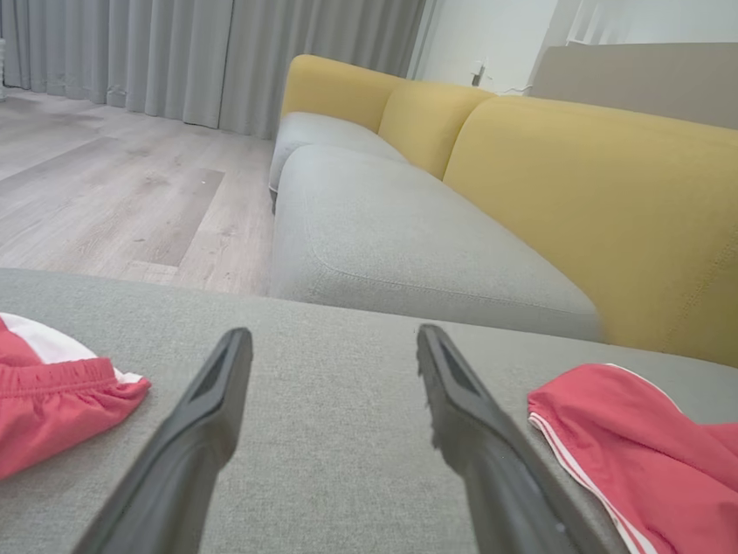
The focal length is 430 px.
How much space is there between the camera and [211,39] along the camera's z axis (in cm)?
327.3

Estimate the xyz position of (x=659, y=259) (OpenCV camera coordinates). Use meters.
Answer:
(0.496, -0.028, 0.765)

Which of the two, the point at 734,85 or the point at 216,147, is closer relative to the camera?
the point at 734,85

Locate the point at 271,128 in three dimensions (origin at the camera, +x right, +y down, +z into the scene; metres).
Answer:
(-0.833, -1.254, 3.620)

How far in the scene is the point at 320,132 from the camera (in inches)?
76.16

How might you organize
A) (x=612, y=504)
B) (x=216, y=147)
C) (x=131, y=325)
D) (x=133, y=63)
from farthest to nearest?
(x=133, y=63) > (x=216, y=147) > (x=131, y=325) > (x=612, y=504)

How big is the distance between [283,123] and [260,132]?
148.2 centimetres

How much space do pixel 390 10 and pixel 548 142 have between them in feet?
9.587

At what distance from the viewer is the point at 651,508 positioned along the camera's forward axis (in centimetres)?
26.3

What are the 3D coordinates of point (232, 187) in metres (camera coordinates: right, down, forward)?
(-0.677, -0.445, 2.091)

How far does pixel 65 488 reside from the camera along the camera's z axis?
190 millimetres

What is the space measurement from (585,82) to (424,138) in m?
0.652

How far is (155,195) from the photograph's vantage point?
1710 millimetres

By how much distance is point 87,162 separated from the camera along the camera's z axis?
74.10 inches

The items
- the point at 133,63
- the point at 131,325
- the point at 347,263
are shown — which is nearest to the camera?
the point at 131,325

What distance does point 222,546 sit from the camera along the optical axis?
188mm

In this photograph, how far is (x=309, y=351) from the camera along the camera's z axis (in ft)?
1.154

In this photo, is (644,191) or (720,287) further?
(644,191)

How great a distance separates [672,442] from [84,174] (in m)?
2.085

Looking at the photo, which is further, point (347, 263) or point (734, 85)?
point (734, 85)

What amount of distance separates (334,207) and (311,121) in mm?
1621

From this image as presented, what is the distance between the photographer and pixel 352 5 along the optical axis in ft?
11.122

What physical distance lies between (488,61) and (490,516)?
2.529 m
